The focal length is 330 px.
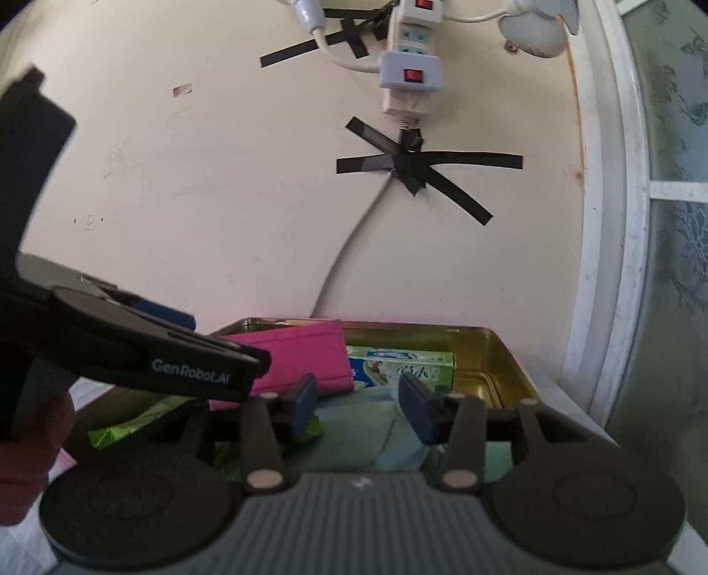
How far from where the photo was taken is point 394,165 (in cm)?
33.9

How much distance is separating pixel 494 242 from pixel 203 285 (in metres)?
0.365

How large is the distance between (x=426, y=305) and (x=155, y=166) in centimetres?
40.1

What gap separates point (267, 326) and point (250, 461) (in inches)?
12.90

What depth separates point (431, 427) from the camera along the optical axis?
9.3cm

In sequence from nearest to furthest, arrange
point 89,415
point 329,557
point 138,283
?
point 329,557
point 89,415
point 138,283

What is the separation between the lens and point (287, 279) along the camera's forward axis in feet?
1.256

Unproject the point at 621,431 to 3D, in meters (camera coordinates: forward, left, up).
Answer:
(0.315, -0.349, -0.167)

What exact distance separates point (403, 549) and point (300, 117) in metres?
0.396

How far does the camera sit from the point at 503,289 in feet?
1.234

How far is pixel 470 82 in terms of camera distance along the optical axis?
1.008ft

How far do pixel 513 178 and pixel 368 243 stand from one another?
193 millimetres

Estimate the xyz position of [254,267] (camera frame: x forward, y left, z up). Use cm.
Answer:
(38.0, 13.1, 4.8)

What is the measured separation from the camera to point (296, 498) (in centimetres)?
5.1

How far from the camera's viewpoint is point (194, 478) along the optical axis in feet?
0.173

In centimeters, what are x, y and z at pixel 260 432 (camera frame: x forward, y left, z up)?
(7.4, 2.5, -3.1)

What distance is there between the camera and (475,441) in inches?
2.71

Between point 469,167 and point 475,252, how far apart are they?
0.329 ft

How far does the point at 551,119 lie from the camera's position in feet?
1.018

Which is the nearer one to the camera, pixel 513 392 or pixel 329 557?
pixel 329 557

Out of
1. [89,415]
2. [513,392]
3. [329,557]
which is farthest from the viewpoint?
[513,392]

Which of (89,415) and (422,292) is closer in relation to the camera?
(89,415)

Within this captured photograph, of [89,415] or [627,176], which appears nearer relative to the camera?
[89,415]
